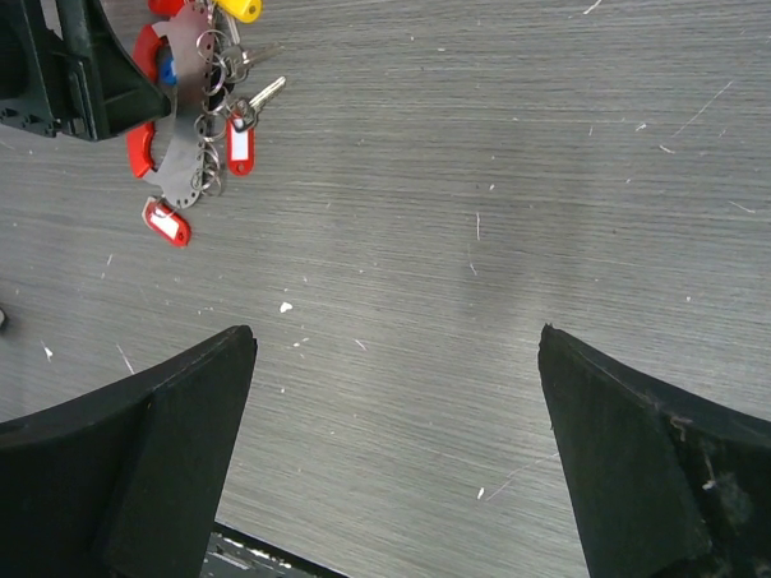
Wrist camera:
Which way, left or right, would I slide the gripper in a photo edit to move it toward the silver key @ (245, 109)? Left
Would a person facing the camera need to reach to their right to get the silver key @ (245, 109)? Yes
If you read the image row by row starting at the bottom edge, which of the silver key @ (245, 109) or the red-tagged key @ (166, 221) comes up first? The red-tagged key
